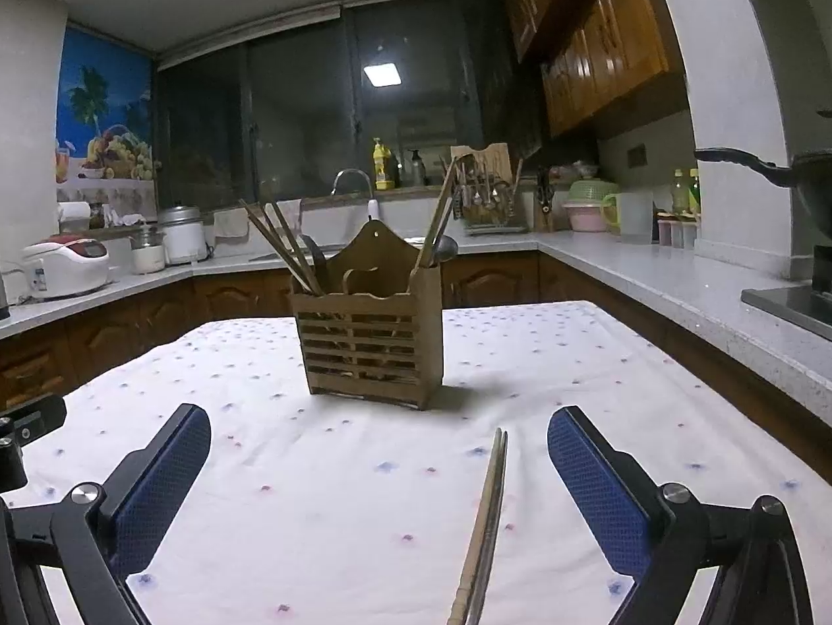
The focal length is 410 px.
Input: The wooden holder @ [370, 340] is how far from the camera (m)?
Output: 0.392 m
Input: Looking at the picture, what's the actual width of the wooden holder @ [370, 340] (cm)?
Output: 15.6 cm
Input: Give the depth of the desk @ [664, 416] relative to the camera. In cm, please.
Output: 27.6 cm
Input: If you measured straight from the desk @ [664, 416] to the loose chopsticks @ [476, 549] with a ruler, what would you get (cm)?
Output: 21.3 cm
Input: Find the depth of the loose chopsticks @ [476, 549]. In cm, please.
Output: 19.3 cm
